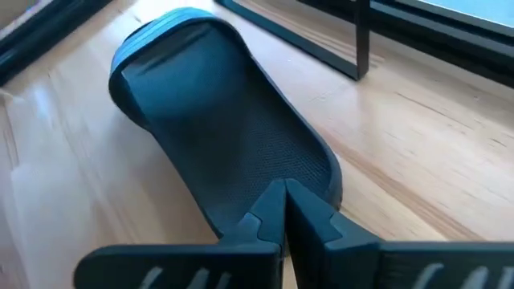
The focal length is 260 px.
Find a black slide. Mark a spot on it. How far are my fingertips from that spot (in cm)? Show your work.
Where the fingertips would meet: pixel (287, 190), depth ≈ 10.9 cm
Black slide: pixel (193, 89), depth ≈ 20.6 cm
Forward = object depth - fingertip depth = 20.6 - 10.9 = 9.7 cm
Right of the fingertips ≈ -6.4 cm
Down from the fingertips ≈ -6.3 cm
Straight-line distance = sqrt(forward^2 + right^2 + down^2) = sqrt(9.7^2 + (-6.4)^2 + (-6.3)^2) = 13.2 cm
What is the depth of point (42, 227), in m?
0.211
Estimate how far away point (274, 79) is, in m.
0.210
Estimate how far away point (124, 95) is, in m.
0.209
